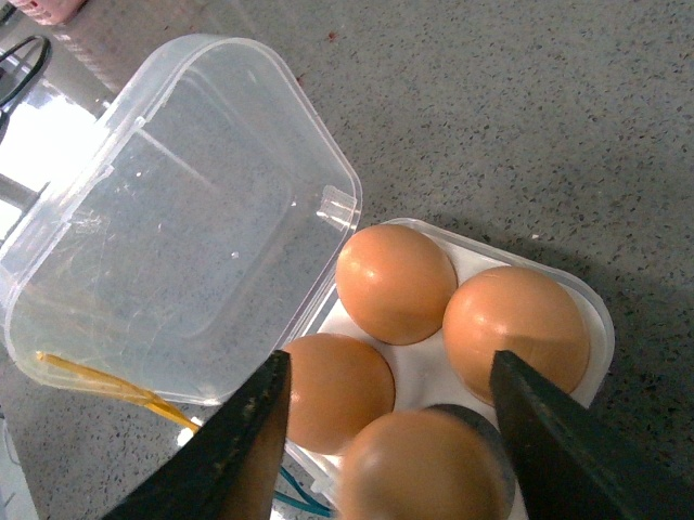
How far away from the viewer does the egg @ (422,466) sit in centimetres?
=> Approximately 8.5cm
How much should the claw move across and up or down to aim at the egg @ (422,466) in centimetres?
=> 0.7cm to the right, 0.7cm down
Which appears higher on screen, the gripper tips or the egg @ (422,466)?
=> The gripper tips
